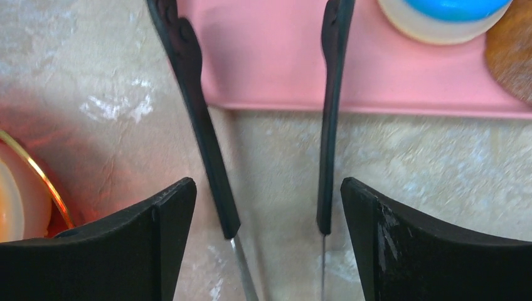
Which way should the camera turn, right or left, for the handle at 174,28 to leave the frame before whatever is at the centre of the current view does?
(A) right
(B) left
Answer: A
If a marble started at the pink tray at 409,78 and rolled straight toward the left edge of the photo, would it cross the photo's centre line?
(A) no
(B) yes
Answer: B
